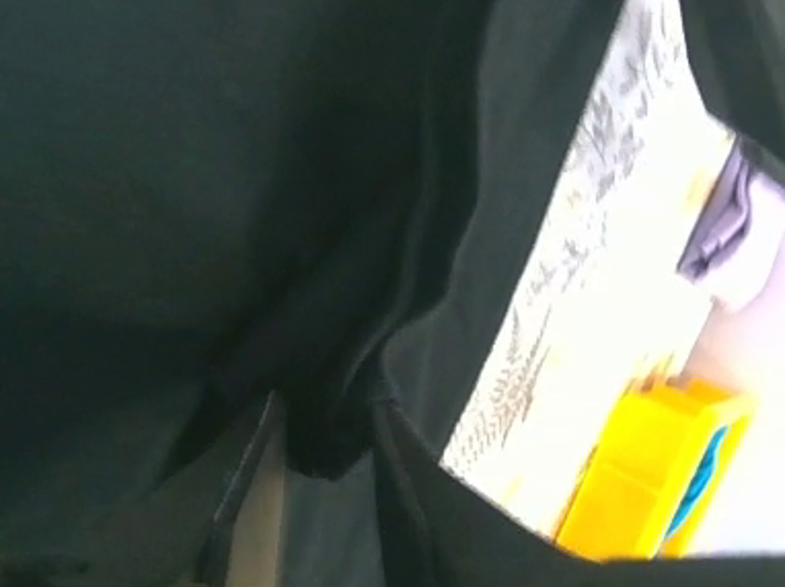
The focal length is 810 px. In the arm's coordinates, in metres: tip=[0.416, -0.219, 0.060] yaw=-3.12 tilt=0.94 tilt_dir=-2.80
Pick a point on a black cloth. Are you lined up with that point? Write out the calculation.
Black cloth: at (237, 146)
Going straight down, the gripper lands at: (225, 364)
Offset right in the image ~ 0.010 m
Offset up in the image ~ 0.043 m
Image right, in the arm's axes = (cos(yaw), sin(yaw)) = (cos(-3.12), sin(-3.12)) = (-1.000, -0.022)
Image up, in the arm's axes = (-sin(yaw), cos(yaw)) = (0.022, -1.000)
Move = offset right * image right + offset up * image up = 0.010 * (-1.000, -0.022) + 0.043 * (0.022, -1.000) = (-0.009, -0.043) m
Target = tip + move = (0.416, -0.219) + (-0.009, -0.043) = (0.407, -0.262) m
Length of the move = sqrt((-0.009)**2 + (-0.043)**2) = 0.044 m
Lined up (within 0.02 m)? 0.044 >= 0.02, so no
